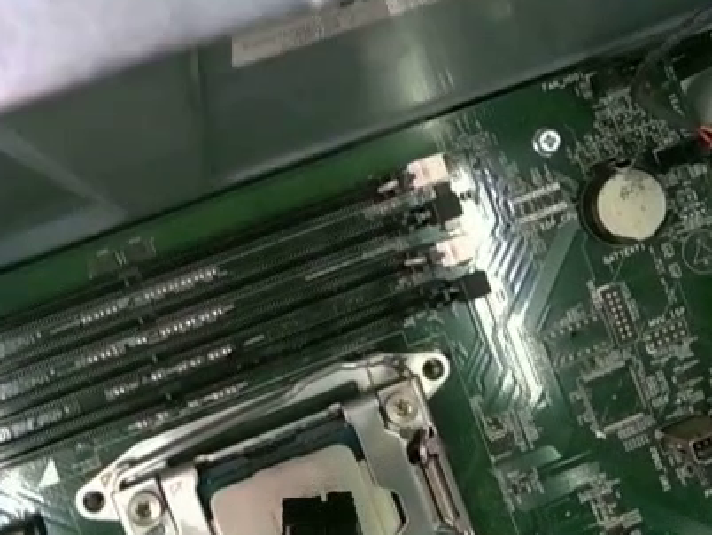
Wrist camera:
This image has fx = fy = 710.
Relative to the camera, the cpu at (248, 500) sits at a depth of 174 mm.
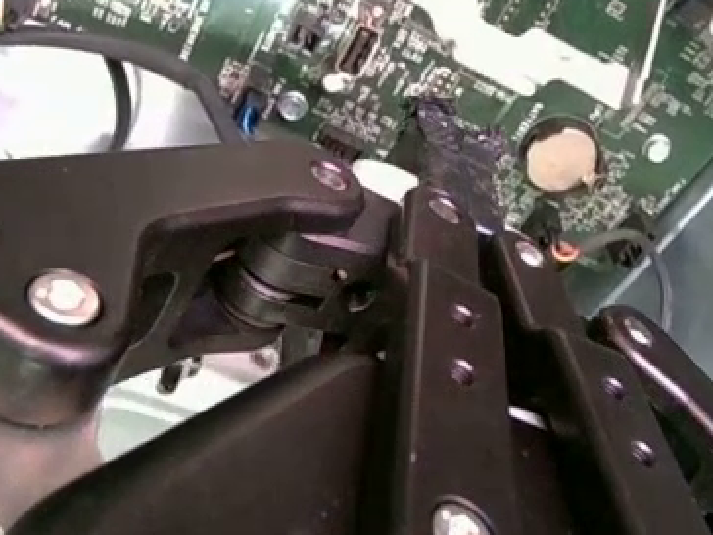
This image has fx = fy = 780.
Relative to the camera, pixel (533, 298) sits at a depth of 114 mm.
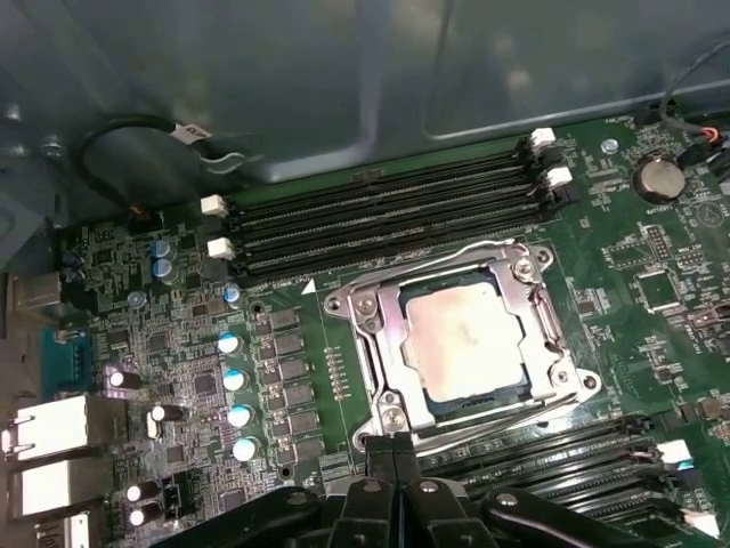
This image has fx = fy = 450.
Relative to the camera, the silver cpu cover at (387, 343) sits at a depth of 182 mm.
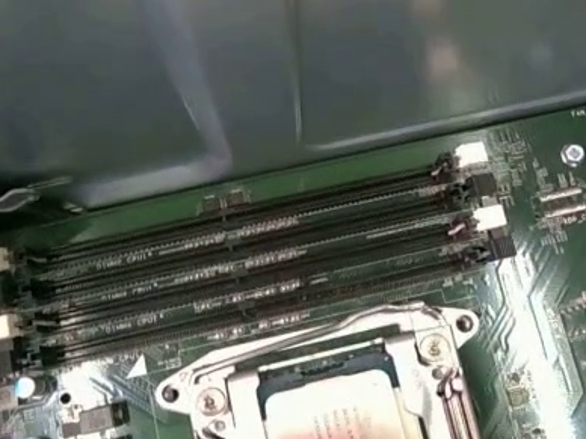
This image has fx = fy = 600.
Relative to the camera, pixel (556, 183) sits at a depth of 198 mm.
